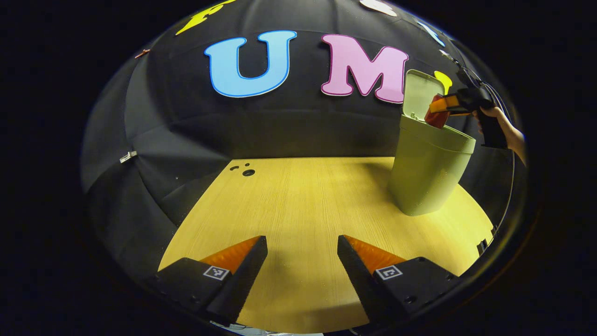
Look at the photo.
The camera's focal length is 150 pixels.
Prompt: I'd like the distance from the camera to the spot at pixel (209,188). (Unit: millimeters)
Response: approximately 495mm

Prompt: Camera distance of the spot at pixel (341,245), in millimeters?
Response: approximately 137mm

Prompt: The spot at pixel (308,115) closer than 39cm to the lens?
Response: nope

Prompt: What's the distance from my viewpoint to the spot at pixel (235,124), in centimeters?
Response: approximately 52.4cm

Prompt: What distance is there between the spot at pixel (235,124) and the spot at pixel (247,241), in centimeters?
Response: approximately 52.7cm

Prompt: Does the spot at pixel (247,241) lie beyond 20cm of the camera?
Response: nope

